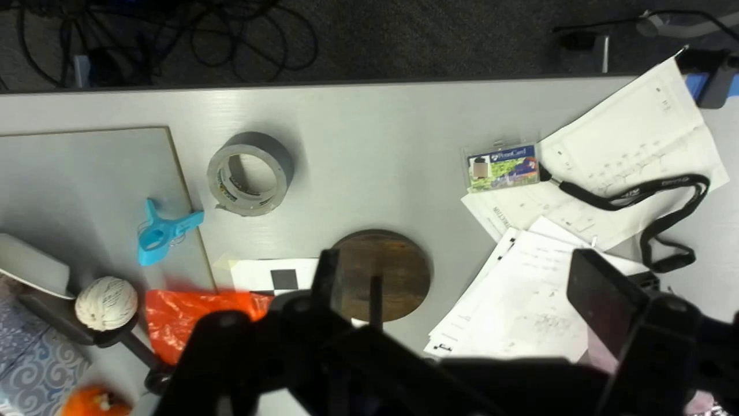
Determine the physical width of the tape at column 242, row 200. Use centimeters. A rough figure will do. 10
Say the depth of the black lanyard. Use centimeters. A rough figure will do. 57
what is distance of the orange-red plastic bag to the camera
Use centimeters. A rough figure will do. 66
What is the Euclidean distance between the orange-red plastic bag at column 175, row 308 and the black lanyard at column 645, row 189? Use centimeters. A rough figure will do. 70
